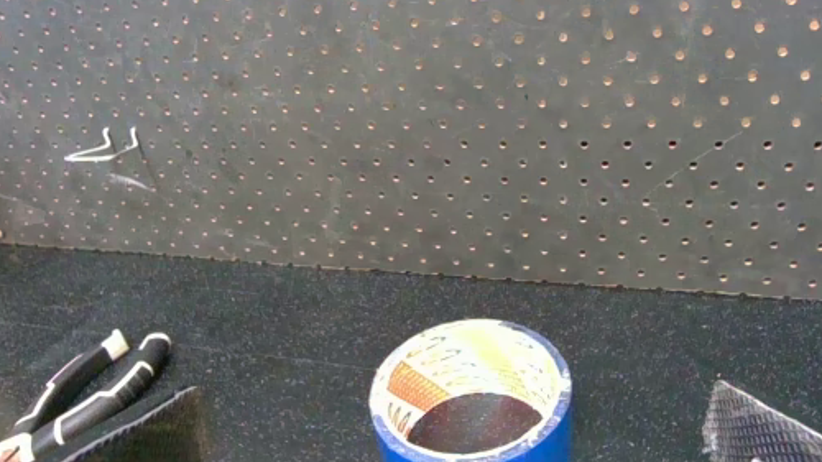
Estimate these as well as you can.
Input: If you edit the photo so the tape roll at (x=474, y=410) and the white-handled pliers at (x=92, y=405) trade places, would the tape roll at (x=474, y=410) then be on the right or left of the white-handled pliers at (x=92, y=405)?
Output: Left
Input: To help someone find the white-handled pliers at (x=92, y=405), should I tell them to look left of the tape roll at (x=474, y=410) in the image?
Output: Yes
